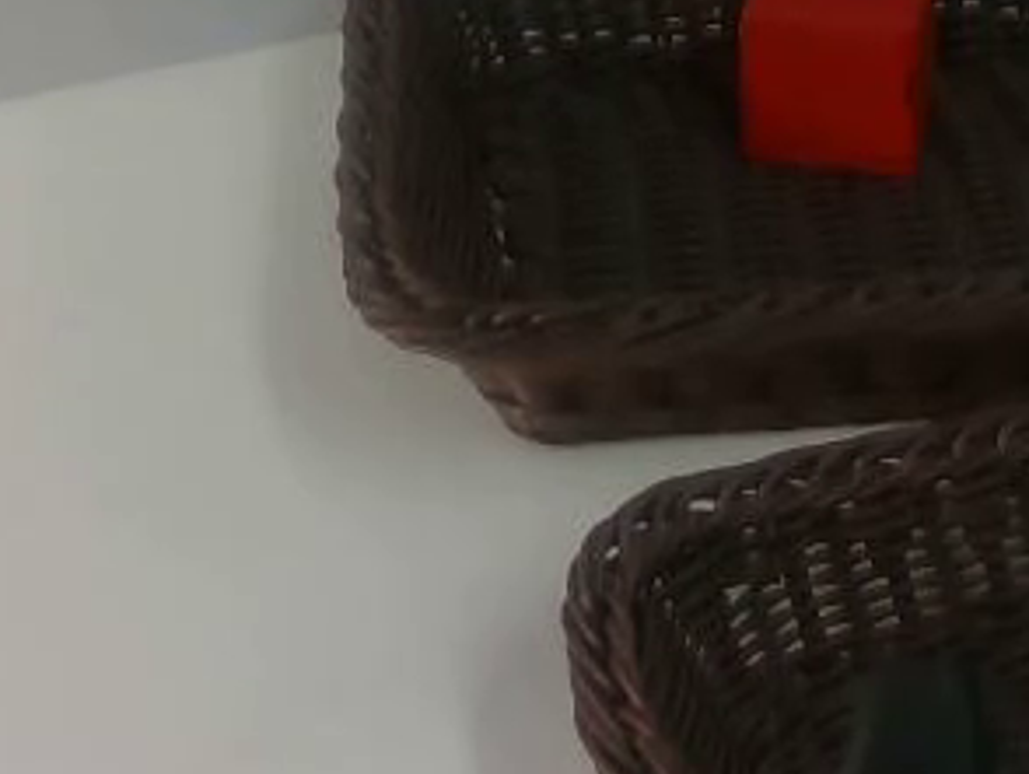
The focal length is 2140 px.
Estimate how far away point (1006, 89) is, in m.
0.653
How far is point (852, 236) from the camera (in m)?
0.602
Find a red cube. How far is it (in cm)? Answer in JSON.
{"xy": [838, 26], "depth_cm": 58.8}
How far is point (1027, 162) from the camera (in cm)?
62.8
